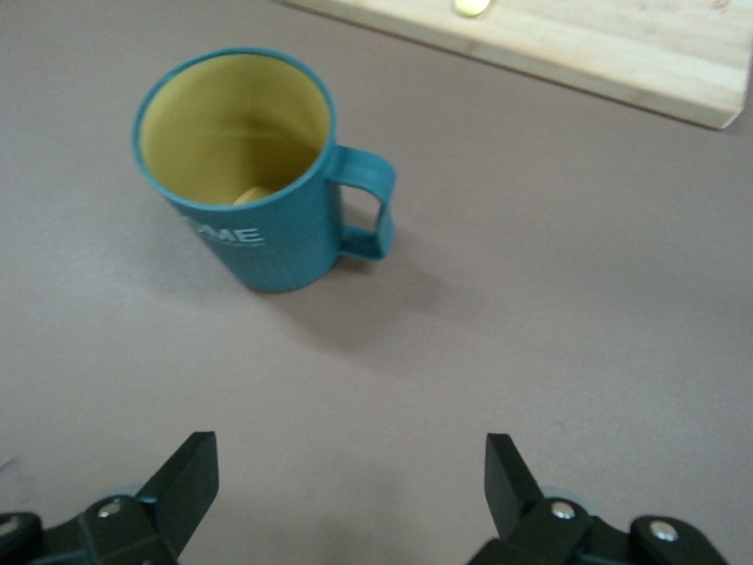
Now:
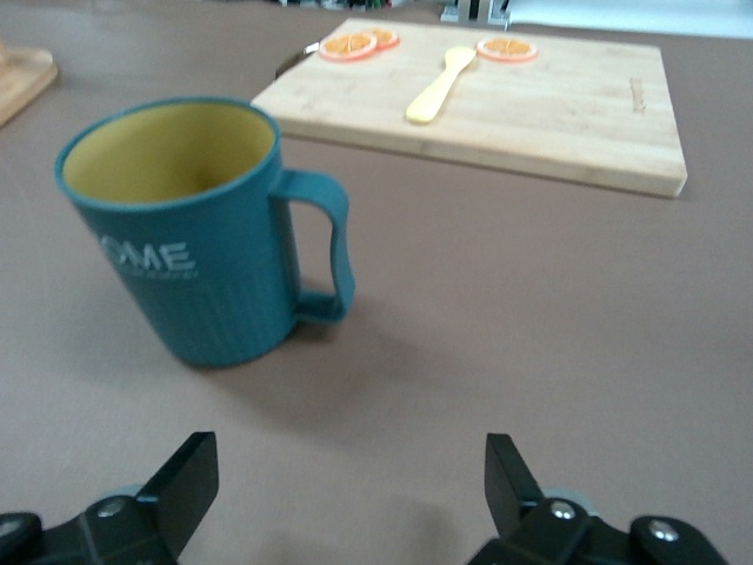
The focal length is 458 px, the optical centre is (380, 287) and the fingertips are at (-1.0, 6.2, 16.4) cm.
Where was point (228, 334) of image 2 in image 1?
[285, 272]
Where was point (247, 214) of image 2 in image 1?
[307, 200]
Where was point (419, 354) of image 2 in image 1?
[447, 290]
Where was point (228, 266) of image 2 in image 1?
[290, 236]
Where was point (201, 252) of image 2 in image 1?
[269, 232]
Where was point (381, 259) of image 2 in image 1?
[417, 188]
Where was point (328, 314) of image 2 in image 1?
[368, 253]
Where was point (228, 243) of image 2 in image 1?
[291, 222]
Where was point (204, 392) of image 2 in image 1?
[263, 314]
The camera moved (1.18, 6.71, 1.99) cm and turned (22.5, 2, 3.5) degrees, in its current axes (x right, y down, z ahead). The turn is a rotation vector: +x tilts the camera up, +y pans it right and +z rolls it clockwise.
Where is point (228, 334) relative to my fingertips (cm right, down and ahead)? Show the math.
Same point in image 1: (285, 272)
Lens distortion: small
Corrected for the turn = (285, 272) rotated by (-22.5, -2, -3.5) degrees = (266, 467)
Shift in y = 467 − 334 = 133 px
Pixels from centre = 467 − 287 = 180 px
Depth = (focal length × move down − pixels from centre × move ahead) ÷ shift = (458 × 6.71 − 180 × 1.99) ÷ 133 = (3073.18 − 358.2) ÷ 133 = 2714.98 ÷ 133 = 20.4 cm
Right of the camera = (x − centre x) × depth ÷ focal length = (228 − 380) × 20.4 ÷ 458 = -6.8 cm
Down from the camera = (y − centre y) × depth ÷ focal length = (334 − 287) × 20.4 ÷ 458 = 2.1 cm
From the fingertips = (right, down, depth) − fingertips = (-6.8, 2.1, 20.4) − (-1.0, 6.2, 16.4) = (-5.8, -4.1, 4.0) cm
Between the fingers? no
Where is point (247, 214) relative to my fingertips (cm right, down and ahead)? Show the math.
Same point in image 1: (307, 200)
Lens distortion: small
Corrected for the turn = (307, 200) rotated by (-22.5, -2, -3.5) degrees = (290, 387)
Shift in y = 387 − 214 = 173 px
Pixels from centre = 387 − 287 = 100 px
Depth = (focal length × move down − pixels from centre × move ahead) ÷ shift = (458 × 6.71 − 100 × 1.99) ÷ 173 = (3073.18 − 199) ÷ 173 = 2874.18 ÷ 173 = 16.6 cm
Right of the camera = (x − centre x) × depth ÷ focal length = (247 − 380) × 16.6 ÷ 458 = -4.8 cm
Down from the camera = (y − centre y) × depth ÷ focal length = (214 − 287) × 16.6 ÷ 458 = -2.6 cm
From the fingertips = (right, down, depth) − fingertips = (-4.8, -2.6, 16.6) − (-1.0, 6.2, 16.4) = (-3.8, -8.8, 0.2) cm
Between the fingers? no
